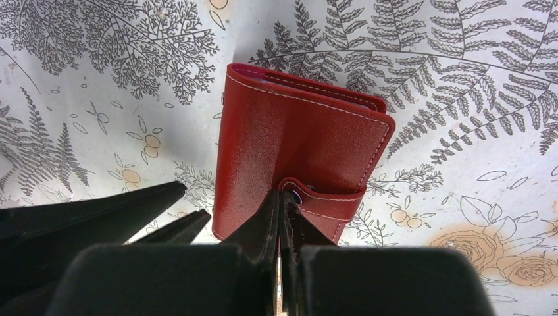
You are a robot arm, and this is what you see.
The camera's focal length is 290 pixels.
- the point at (213,192) vs the point at (210,108) farther: The point at (213,192).
- camera-to-point at (145,175) distance: 18.4 cm.
- measured depth of the point at (36,33): 14.5 cm.
- the point at (104,106) distance from viewpoint: 16.1 cm.
- distance camera to the point at (77,126): 17.3 cm.
- the point at (4,139) distance to camera: 19.1 cm.
- the point at (36,33)–the point at (145,175) distance: 9.2 cm.
